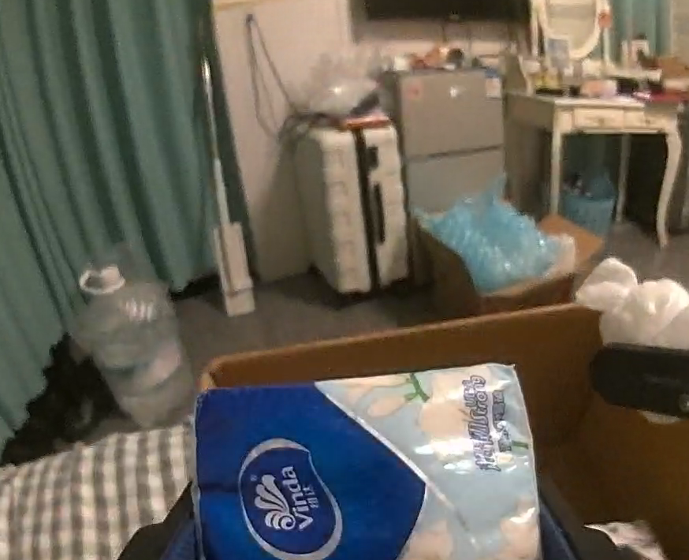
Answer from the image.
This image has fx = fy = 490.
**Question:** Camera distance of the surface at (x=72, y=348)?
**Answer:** 155.9 cm

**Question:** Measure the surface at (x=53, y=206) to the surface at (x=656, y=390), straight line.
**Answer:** 199.1 cm

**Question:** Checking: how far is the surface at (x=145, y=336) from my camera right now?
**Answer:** 128.4 cm

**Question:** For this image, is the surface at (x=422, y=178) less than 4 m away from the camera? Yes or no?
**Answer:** Yes

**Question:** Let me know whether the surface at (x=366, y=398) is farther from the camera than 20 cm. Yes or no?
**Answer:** No

